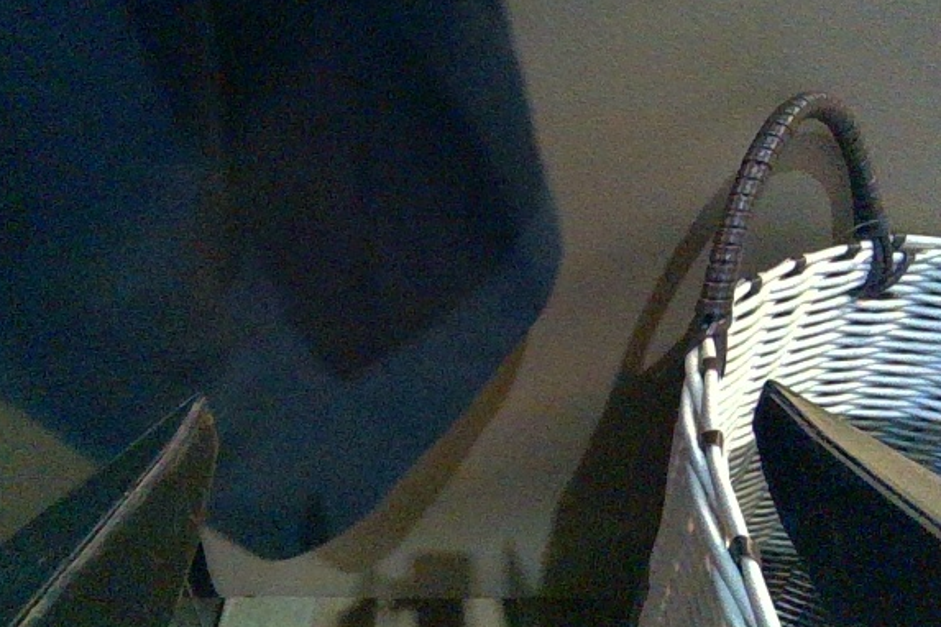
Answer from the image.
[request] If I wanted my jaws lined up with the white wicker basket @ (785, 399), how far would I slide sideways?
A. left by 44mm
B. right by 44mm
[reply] B
